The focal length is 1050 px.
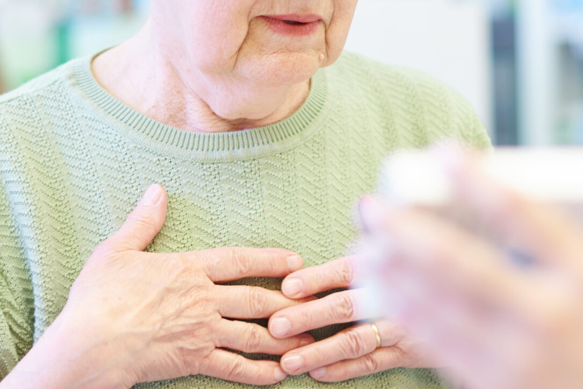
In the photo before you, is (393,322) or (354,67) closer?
(393,322)

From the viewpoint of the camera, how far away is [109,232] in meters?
1.24

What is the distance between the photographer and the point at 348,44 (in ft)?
7.16

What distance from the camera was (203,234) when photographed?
1.27 m

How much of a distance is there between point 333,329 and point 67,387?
34cm

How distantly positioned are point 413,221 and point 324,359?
620mm

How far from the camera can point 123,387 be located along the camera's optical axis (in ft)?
3.71

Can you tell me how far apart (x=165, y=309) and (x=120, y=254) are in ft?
0.27

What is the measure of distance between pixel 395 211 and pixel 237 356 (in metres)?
0.60

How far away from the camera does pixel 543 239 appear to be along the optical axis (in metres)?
0.61

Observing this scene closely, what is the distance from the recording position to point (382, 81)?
4.80ft

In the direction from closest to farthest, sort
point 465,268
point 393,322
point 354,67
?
point 465,268, point 393,322, point 354,67

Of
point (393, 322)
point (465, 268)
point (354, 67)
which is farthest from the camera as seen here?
point (354, 67)

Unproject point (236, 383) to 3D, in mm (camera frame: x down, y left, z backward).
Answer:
(213, 64, -1199)

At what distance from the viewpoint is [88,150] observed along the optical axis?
126cm

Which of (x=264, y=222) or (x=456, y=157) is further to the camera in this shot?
(x=264, y=222)

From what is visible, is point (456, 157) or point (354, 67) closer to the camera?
point (456, 157)

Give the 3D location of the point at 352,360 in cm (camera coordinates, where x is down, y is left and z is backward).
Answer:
(19, -7, -123)

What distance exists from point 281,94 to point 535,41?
157 inches

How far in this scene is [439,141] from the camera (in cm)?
144

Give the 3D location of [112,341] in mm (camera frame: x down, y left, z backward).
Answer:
(155, 190, -1108)

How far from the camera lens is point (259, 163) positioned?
1302 millimetres

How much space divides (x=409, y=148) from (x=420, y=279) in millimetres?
824
